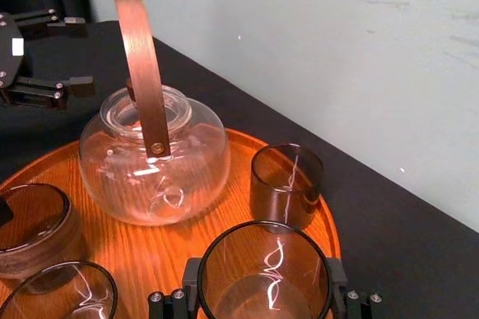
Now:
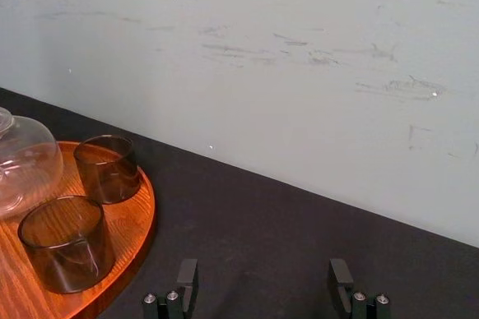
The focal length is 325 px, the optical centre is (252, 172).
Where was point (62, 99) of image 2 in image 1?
[224, 68]
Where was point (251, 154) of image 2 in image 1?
[468, 199]
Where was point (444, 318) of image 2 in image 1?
out of view
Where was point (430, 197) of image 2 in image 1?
out of view
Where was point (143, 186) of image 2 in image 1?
[319, 215]
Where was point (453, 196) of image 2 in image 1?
out of view
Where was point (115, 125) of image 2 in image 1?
[278, 109]
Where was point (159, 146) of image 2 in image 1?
[332, 152]
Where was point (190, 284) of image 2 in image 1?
on the gripper
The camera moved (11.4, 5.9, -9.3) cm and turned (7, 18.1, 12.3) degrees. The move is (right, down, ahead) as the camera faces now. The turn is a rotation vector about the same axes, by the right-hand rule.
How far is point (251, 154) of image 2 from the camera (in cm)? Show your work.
Same point in image 1: (468, 199)
Lens distortion: small
With the camera's turn undone = (468, 199) rotated by (-7, -18.1, -12.3) degrees = (348, 202)
Parallax in x = 348 - 251 = 97 px
Pixels from centre = 348 - 252 = 96 px
Depth = (focal length · move right - pixels from centre · move ahead) / parallax = (325 · 11.4 - 96 · (-9.3)) / 97 = (3705 - (-892.8)) / 97 = 4597.8 / 97 = 47.4 cm
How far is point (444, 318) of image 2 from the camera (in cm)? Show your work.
Same point in image 1: out of view, so can't triangulate
Depth ≈ 28.4 cm
